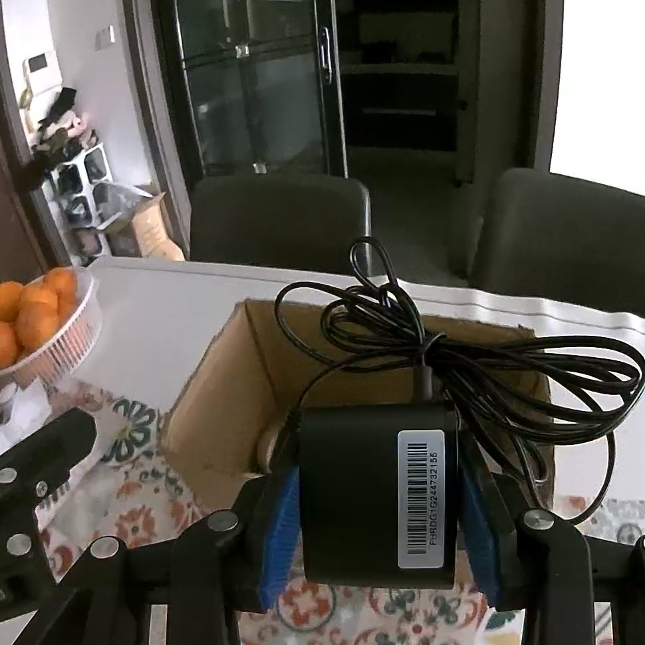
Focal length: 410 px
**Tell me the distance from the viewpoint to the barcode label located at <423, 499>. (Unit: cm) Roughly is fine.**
10 cm

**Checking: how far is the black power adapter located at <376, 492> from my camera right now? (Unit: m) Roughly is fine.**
0.10 m

